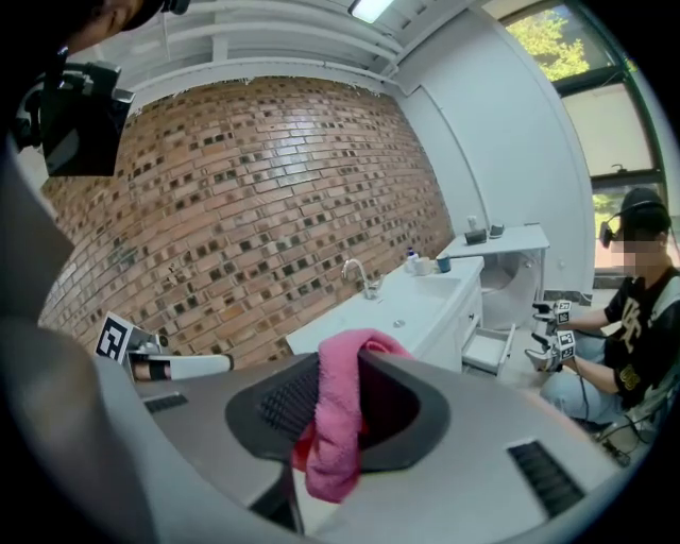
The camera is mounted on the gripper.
Quick one: depth of point (214,210) in metres? Reply in plain English. Answer: Point (214,210) sits 0.592 m from the camera.
Guess how far point (258,298) is from the lens. Report lengths in metres. Reply in plain English. Answer: The photo places point (258,298) at a depth of 0.688 m.
As seen in the photo, which lies farther from the camera: point (459,155) or point (240,149)? Reply in plain English. Answer: Between point (459,155) and point (240,149), the greater distance from the camera belongs to point (459,155).
camera to point (298,201) distance pls
Report lengths in metres. Reply in plain English. Answer: Point (298,201) appears at a camera distance of 0.776 m.
Estimate how far from the lens point (322,227) is. Report lengths in metres. Reply in plain English. Answer: Point (322,227) appears at a camera distance of 0.838 m.
